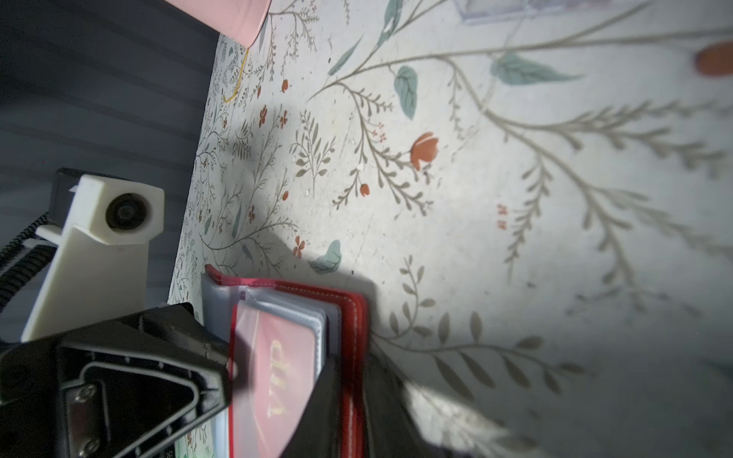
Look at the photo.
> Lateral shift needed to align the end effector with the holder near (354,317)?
1 millimetre to the left
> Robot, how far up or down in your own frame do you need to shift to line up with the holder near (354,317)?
19 millimetres up
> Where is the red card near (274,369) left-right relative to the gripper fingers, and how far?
33 millimetres to the left
